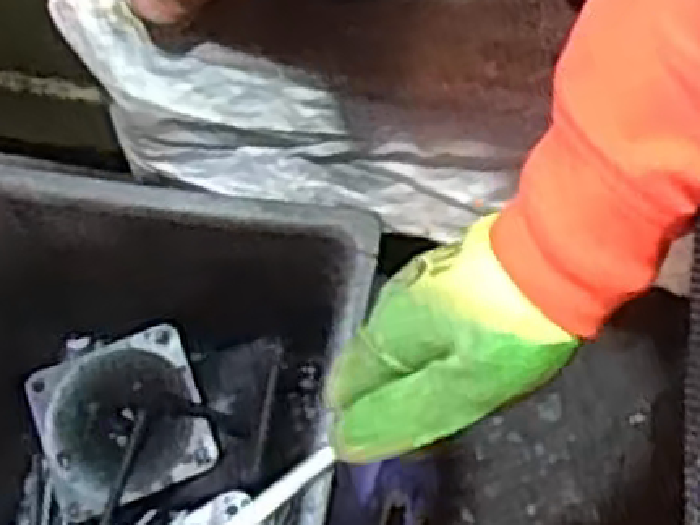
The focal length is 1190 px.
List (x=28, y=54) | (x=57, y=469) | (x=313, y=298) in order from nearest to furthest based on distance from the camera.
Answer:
(x=57, y=469) → (x=313, y=298) → (x=28, y=54)

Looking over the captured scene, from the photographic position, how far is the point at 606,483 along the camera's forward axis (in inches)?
40.79

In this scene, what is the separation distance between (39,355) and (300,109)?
24.0cm

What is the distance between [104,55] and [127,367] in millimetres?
254

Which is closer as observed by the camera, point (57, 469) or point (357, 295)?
point (357, 295)

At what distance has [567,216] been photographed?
41.8 cm

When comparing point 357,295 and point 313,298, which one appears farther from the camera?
point 313,298

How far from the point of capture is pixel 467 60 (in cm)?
79.0

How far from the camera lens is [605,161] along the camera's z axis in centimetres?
40.3

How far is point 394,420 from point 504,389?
43 mm

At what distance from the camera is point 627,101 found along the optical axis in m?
0.397

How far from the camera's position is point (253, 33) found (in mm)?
809

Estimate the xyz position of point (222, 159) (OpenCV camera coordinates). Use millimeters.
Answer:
(-98, -81, 951)

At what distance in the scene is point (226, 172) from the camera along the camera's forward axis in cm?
95.9

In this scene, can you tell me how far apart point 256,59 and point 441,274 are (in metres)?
0.433

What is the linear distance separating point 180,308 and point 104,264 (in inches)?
2.40

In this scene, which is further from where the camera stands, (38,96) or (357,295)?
(38,96)

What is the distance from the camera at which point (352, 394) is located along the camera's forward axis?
0.453m

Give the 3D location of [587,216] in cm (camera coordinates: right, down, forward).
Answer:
(8.3, -1.6, 41.2)

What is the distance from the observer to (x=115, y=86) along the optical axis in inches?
35.19

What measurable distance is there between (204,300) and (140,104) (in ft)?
0.512

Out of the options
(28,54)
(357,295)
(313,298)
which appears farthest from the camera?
(28,54)

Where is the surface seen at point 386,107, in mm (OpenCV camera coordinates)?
(25, -109, 839)
